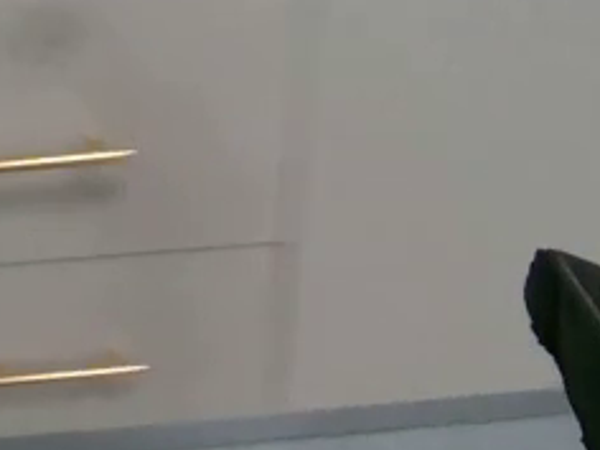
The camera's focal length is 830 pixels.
Tell me by how much the spot at (230, 339) is farther from the camera than the spot at (36, 237). I need it in centimetres. Roughly is fine. 14 centimeters farther.
Tell me by how much the spot at (54, 321) is farther from the camera than the spot at (39, 16). I need it in centimetres. Roughly is fine. 18 centimeters farther.
Tell me by how much the spot at (260, 349) is farther from the camera than the spot at (26, 105). I need it in centimetres. Roughly is fine. 23 centimeters farther.
Please tell me the depth of the spot at (52, 85) as seen from the camera. I need it in centimetres. Roughly is fine. About 62 centimeters from the camera.
Roughly how far is the spot at (39, 16) from the spot at (36, 237) in the actual scene, in centimetres? Roughly is fine. approx 20 centimeters
What distance is there between the spot at (26, 105) and the spot at (54, 321), in centimetres? Roughly is fine. It's about 23 centimeters.
